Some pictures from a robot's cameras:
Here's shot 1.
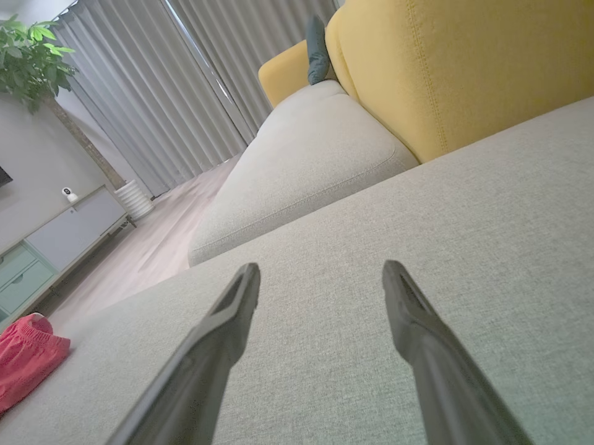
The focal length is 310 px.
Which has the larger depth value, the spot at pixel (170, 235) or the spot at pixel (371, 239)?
The spot at pixel (170, 235).

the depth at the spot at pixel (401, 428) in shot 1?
0.15 m.

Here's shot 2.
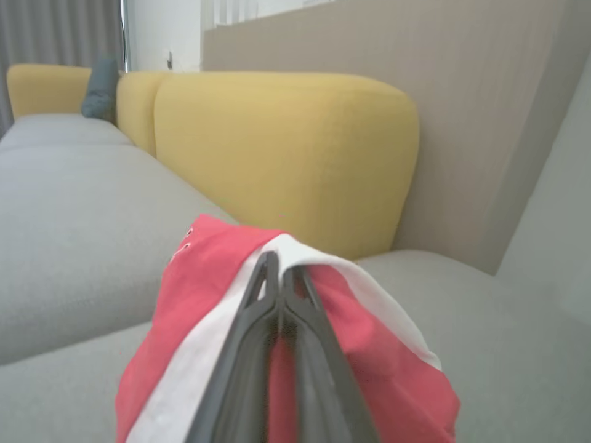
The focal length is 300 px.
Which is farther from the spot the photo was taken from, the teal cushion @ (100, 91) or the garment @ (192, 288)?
The teal cushion.

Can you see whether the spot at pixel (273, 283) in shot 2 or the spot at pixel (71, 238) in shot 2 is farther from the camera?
The spot at pixel (71, 238) in shot 2.

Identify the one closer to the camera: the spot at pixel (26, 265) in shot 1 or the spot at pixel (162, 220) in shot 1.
The spot at pixel (26, 265) in shot 1.

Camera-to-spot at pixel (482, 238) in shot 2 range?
0.64 m.

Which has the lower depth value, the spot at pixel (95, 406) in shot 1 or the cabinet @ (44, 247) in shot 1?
The spot at pixel (95, 406) in shot 1.

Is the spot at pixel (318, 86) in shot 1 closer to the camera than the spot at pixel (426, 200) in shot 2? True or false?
False.

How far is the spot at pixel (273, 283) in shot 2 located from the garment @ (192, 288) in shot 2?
0.05 m.

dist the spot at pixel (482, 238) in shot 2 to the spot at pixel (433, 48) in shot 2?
0.42 m.

